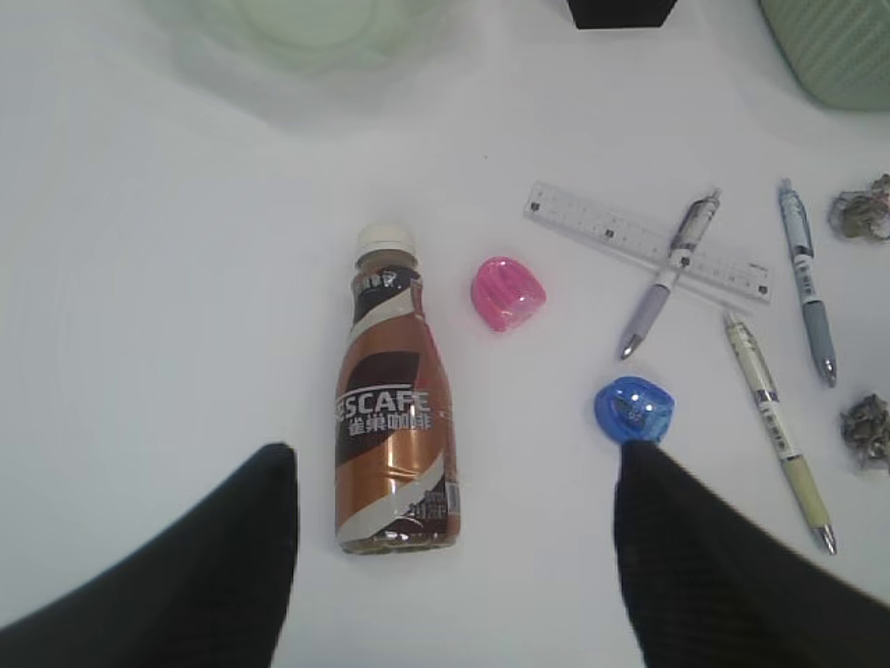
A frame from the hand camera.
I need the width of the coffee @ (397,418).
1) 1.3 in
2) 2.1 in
2) 2.1 in
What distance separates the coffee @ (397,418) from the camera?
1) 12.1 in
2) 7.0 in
1) 12.1 in
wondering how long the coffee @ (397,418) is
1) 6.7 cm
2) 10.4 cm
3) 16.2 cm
3) 16.2 cm
